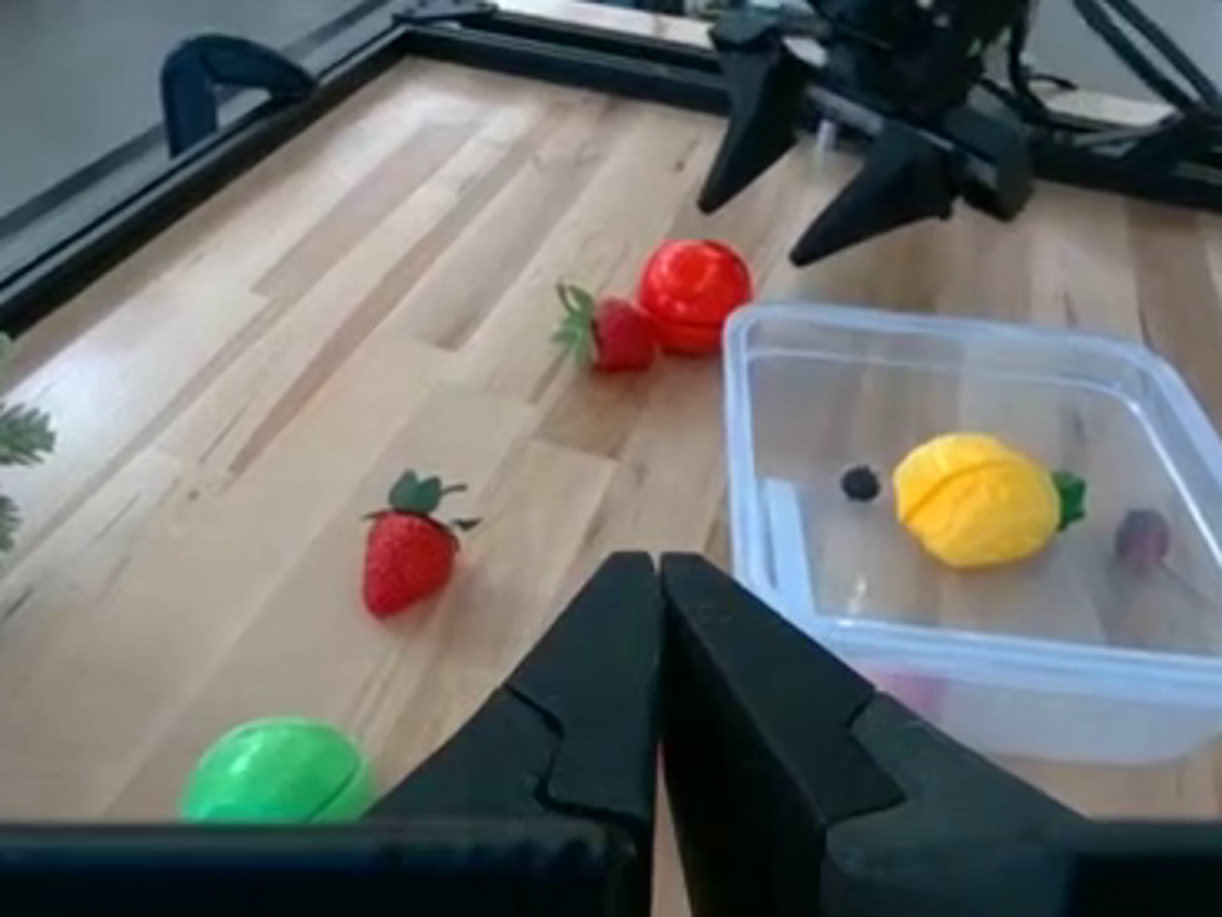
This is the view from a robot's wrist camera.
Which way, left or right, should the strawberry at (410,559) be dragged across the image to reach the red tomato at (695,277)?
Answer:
right
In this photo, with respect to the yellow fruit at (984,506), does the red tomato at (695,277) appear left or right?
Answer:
left
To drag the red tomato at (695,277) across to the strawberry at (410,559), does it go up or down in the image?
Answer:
down
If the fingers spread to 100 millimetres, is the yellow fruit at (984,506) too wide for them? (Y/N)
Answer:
N.
